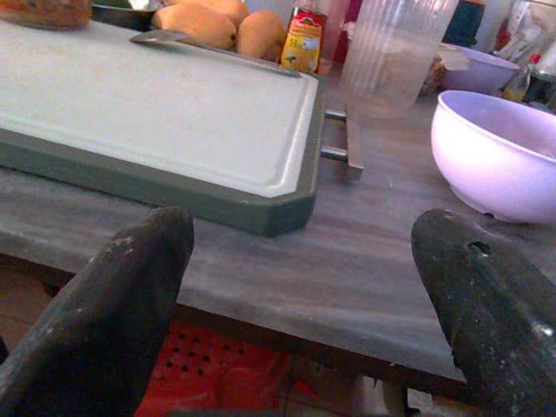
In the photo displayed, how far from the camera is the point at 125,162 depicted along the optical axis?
175 millimetres

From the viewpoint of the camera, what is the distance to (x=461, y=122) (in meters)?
0.22

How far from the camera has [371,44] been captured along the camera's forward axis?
373 millimetres

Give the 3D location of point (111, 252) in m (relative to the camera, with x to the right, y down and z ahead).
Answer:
(-0.033, 0.008, 0.068)

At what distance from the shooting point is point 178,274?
8.6cm

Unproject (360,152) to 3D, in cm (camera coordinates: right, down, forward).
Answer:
(5.8, -4.2, 26.0)

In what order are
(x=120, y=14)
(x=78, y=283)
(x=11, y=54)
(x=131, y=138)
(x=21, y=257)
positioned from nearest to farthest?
(x=78, y=283), (x=21, y=257), (x=131, y=138), (x=11, y=54), (x=120, y=14)

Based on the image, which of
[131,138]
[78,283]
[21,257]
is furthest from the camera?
[131,138]

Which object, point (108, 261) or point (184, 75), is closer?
point (108, 261)

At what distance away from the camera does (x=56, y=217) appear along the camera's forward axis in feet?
0.53

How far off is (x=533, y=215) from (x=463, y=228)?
0.622ft

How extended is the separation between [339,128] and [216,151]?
15.5 centimetres

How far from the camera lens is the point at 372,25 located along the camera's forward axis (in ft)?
1.19

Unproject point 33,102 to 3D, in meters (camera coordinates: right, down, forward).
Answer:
(-0.145, -0.062, 0.201)

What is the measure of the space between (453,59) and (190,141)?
407 millimetres

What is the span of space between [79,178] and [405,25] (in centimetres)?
34.1

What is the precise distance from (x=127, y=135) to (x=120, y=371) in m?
0.16

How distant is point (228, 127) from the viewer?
23.5 centimetres

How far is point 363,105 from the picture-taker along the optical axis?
387mm

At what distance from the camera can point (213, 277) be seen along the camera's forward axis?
15.1 centimetres

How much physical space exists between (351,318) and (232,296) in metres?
0.05

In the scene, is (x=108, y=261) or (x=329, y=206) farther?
(x=329, y=206)

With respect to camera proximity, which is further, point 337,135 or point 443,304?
point 337,135
